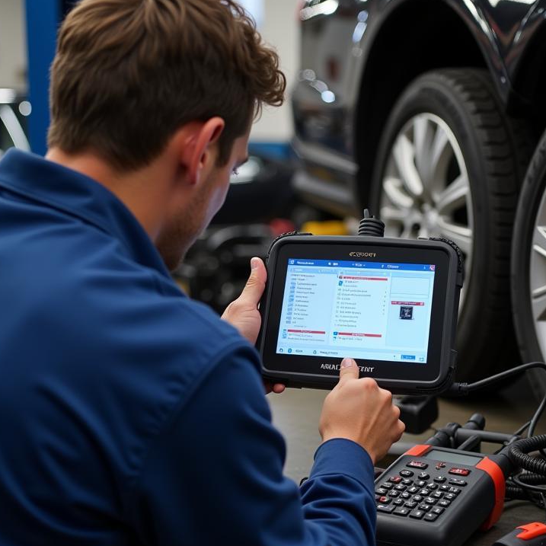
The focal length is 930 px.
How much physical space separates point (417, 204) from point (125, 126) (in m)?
1.51

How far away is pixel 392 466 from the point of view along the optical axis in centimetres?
145

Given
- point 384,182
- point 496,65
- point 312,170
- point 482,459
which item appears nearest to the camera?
point 482,459

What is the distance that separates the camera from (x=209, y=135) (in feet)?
3.41

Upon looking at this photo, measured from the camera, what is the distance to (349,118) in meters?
2.83

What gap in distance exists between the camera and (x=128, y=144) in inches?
39.9

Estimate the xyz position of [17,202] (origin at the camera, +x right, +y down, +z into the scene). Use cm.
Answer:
(-27, -7, 98)

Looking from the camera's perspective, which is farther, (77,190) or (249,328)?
(249,328)

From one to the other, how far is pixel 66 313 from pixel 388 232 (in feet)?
5.90

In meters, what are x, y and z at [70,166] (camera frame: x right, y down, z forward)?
(-0.22, -0.12, 1.03)

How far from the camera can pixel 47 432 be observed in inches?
33.1

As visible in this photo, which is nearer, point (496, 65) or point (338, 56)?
point (496, 65)

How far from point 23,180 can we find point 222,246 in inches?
135

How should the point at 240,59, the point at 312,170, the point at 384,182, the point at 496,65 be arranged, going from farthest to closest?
the point at 312,170 → the point at 384,182 → the point at 496,65 → the point at 240,59

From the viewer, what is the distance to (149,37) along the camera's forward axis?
3.32ft

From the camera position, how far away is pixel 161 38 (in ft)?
3.32

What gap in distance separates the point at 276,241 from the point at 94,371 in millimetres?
776

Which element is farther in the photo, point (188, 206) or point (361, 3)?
point (361, 3)

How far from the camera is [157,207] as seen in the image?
1.05 metres

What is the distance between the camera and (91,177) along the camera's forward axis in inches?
39.9

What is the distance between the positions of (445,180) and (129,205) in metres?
1.45

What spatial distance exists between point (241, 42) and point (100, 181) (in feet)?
0.77

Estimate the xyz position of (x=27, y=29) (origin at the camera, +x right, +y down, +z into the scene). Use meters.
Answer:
(-0.88, -0.87, 3.31)
